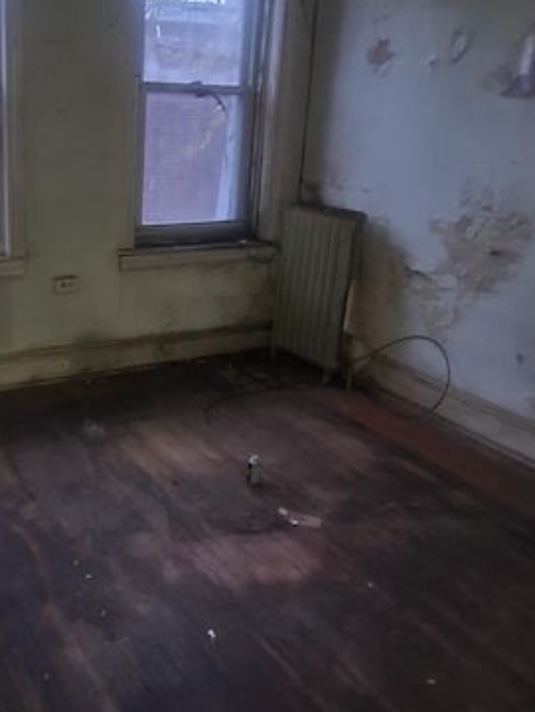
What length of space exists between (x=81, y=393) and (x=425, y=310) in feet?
5.24

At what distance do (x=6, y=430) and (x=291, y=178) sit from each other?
2.00 m

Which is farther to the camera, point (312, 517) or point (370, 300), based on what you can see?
point (370, 300)

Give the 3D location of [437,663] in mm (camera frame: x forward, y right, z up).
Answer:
(1871, 389, -740)

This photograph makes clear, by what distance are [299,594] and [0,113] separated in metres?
2.12

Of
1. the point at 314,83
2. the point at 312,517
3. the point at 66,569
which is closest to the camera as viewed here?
the point at 66,569

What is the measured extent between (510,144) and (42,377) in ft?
7.25

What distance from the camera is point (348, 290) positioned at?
336cm

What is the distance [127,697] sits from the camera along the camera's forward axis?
1.61 m

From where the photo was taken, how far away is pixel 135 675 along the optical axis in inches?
65.7

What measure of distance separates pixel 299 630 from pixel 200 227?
214 cm

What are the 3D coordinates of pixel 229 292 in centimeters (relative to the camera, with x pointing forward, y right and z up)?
(359, -23, 36)

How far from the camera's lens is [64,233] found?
289 centimetres

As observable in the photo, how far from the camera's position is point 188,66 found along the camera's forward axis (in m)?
3.13

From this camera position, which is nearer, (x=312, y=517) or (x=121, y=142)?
(x=312, y=517)

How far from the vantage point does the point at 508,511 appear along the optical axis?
2597mm

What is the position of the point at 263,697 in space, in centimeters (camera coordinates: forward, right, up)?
(168, -3, -77)

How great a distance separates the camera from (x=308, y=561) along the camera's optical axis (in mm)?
2174

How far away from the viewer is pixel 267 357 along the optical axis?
3710mm

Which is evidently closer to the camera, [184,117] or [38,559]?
[38,559]

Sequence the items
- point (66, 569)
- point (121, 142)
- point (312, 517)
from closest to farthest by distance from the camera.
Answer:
1. point (66, 569)
2. point (312, 517)
3. point (121, 142)

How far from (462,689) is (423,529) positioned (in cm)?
65

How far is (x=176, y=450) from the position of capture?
8.78 ft
